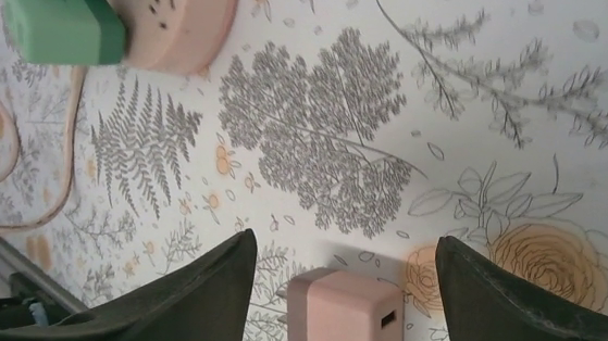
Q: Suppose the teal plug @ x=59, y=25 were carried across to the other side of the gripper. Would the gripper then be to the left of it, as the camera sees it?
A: Yes.
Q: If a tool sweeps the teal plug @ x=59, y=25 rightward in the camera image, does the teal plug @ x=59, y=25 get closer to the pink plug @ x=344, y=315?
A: Yes.
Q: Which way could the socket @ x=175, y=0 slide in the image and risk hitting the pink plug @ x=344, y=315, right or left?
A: Right.
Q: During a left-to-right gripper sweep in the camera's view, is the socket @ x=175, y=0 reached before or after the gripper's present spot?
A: Before.
